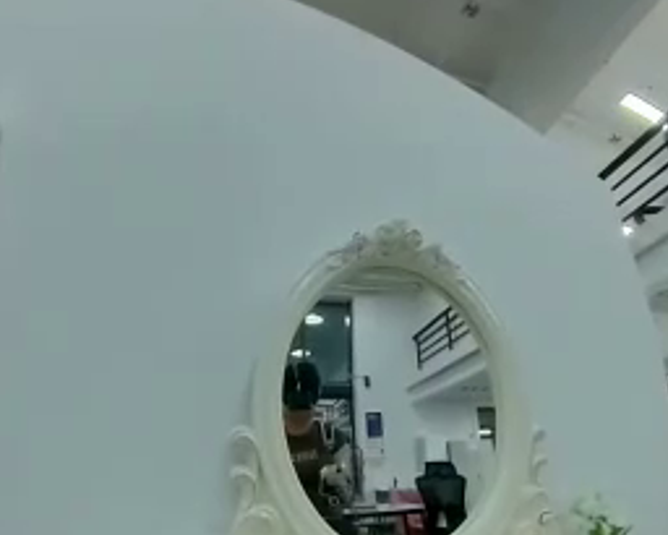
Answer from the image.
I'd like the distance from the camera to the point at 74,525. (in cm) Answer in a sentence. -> From where the picture was taken, the point at 74,525 is about 50cm away.
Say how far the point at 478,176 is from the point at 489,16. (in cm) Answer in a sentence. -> In the real scene, the point at 478,176 and the point at 489,16 are separated by 482cm, point to point.
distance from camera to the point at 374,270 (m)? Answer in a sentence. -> Relative to the camera, the point at 374,270 sits at a depth of 0.83m.
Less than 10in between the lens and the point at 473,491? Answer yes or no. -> No
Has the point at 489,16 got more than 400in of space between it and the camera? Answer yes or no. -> No
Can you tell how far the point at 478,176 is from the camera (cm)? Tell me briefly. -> The point at 478,176 is at a depth of 108cm.
